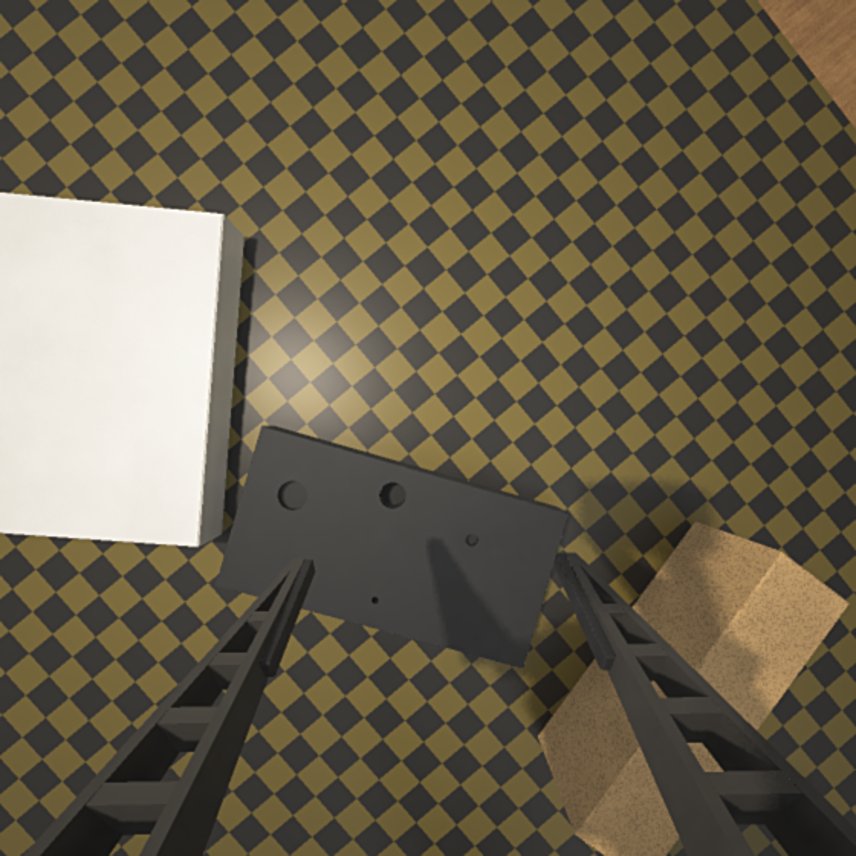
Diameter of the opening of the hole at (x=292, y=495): 1.6 cm
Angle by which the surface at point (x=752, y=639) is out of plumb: 90°
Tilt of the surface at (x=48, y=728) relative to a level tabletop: 0°
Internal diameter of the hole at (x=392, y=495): 1.5 cm
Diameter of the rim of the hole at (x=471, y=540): 0.7 cm
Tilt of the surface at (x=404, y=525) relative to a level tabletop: 0°
